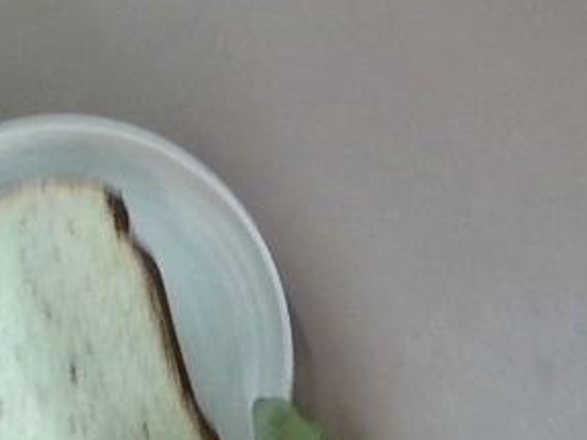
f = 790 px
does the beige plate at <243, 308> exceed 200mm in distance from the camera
yes

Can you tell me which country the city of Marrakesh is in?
Morocco

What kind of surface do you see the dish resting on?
A plain, greyish-brown flat surface

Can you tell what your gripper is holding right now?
I can't see my gripper clearly holding anything in this view.

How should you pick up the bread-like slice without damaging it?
Gently, with a light grip

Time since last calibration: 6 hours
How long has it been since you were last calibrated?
It has been 6 hours since my last calibration.

